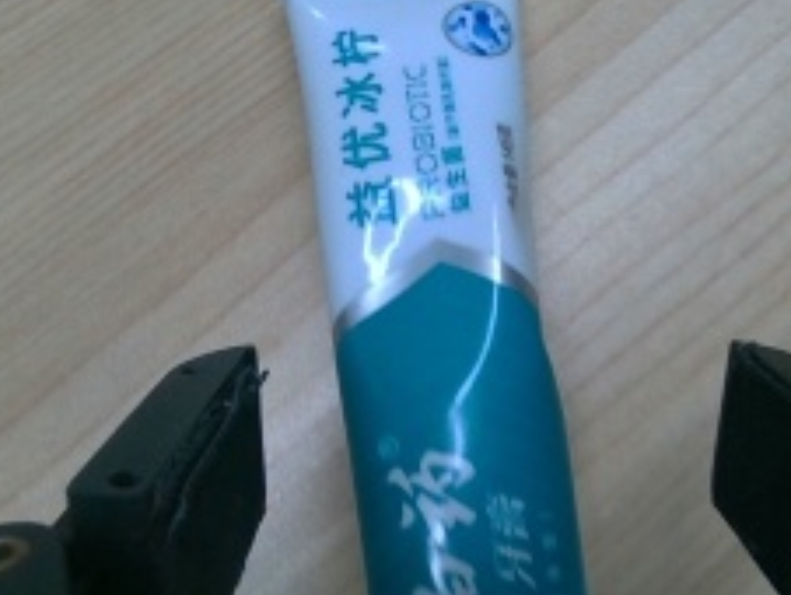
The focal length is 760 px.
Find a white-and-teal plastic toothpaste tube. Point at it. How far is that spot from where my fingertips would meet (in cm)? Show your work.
Where the fingertips would meet: pixel (478, 404), depth ≈ 11.4 cm
White-and-teal plastic toothpaste tube: pixel (442, 369), depth ≈ 11.5 cm
Ahead = object depth - fingertip depth = 11.5 - 11.4 = 0.1 cm
Right of the fingertips ≈ -0.5 cm
Down from the fingertips ≈ -0.5 cm
Straight-line distance = √(ahead² + right² + down²) = √(0.1² + (-0.5)² + (-0.5)²) = 0.7 cm
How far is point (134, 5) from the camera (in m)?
0.153
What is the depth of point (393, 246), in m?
0.123
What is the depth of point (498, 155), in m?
0.126
